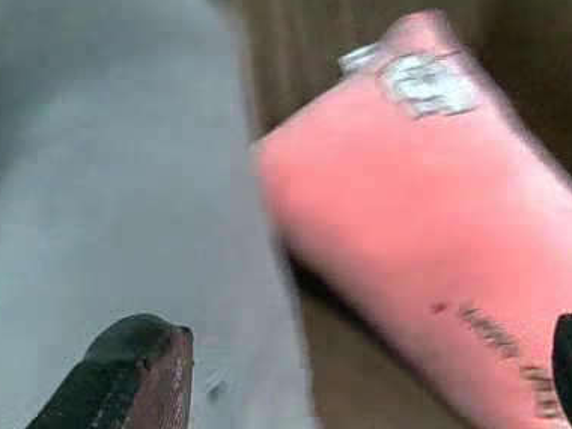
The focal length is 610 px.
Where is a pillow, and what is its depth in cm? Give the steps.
Pixel: (411, 191)
Edges: (381, 330), (554, 165)
Size in pixels = sqrt((554 - 381)^2 + (330 - 165)^2) = 239 px
Physical size ≈ 20.2 cm
Distance from the camera = focal length * physical size / size in pixels = 610 * 20.2 / 239 = 51.6 cm
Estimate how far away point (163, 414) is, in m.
0.083
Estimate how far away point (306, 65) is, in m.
0.556
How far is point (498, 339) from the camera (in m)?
0.475
